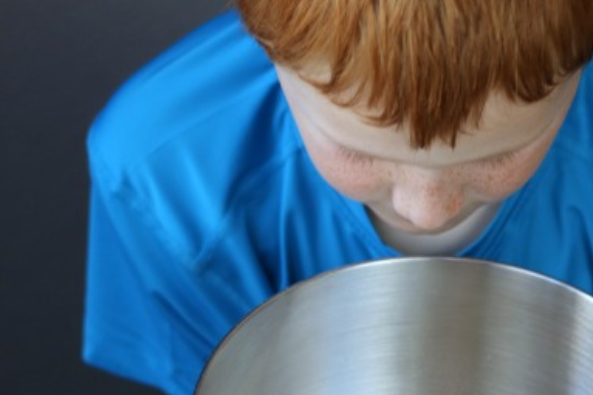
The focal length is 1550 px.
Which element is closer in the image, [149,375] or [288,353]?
[288,353]

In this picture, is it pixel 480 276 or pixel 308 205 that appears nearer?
pixel 480 276

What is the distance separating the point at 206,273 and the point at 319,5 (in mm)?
284

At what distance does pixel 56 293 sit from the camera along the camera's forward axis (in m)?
1.44

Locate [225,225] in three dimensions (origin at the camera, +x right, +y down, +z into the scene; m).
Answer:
(-0.04, 0.02, 0.90)

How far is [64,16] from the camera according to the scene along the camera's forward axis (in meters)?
1.30

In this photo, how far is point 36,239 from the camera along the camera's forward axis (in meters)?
1.41

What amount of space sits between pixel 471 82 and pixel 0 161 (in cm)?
77

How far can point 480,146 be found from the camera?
70cm

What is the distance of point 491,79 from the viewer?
671mm

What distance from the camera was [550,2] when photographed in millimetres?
664

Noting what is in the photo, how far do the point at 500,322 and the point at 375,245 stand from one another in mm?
136

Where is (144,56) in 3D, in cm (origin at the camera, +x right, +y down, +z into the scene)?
(-13, -12, 132)

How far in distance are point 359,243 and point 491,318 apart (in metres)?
0.14

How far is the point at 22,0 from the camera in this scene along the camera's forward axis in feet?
4.24

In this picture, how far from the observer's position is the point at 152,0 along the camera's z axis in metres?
1.30

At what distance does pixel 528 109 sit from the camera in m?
0.70

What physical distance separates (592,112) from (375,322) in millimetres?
199

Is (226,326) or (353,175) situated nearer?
(353,175)

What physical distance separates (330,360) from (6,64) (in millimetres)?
618

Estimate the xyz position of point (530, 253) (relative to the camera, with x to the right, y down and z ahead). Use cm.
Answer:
(14, 3, 92)
